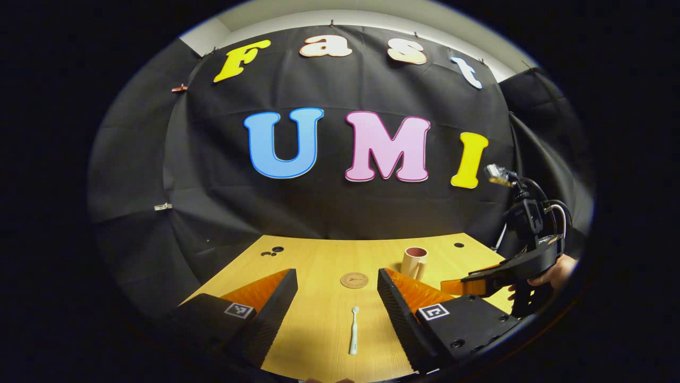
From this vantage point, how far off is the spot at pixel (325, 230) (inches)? 29.2 in or so.
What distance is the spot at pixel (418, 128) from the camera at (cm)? Roughly 61.2 cm from the viewpoint.
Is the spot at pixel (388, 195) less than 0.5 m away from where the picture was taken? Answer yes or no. no
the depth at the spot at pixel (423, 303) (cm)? Its depth is about 7.6 cm.
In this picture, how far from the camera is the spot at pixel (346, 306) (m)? That's 0.358 m.
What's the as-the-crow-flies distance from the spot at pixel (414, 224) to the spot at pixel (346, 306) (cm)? It's about 52.4 cm.
